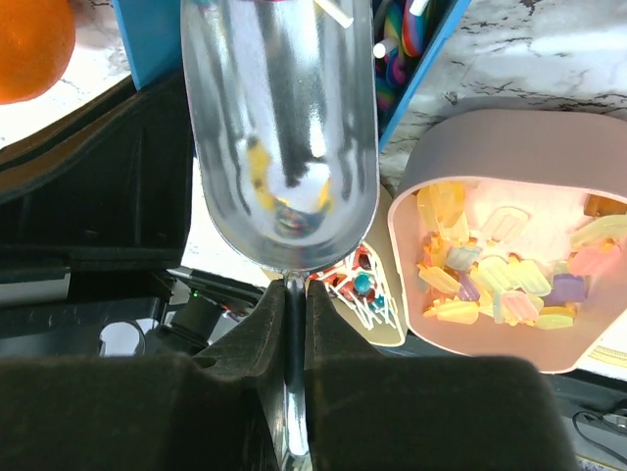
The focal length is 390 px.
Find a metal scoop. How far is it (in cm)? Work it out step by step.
Location: (279, 78)
Opposite edges: (218, 229), (370, 223)
Apparent size = √((370 − 218)² + (229 − 223)²) = 152 px
Real size ≈ 5.0 cm
Depth = focal length × real size ÷ apparent size = 390 × 5.0 ÷ 152 = 12.8 cm
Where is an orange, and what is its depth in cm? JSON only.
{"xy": [37, 31], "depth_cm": 16.2}
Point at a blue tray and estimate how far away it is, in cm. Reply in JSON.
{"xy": [149, 24], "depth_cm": 13.5}
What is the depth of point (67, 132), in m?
0.144
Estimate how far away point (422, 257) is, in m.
0.238
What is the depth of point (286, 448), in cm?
8.8
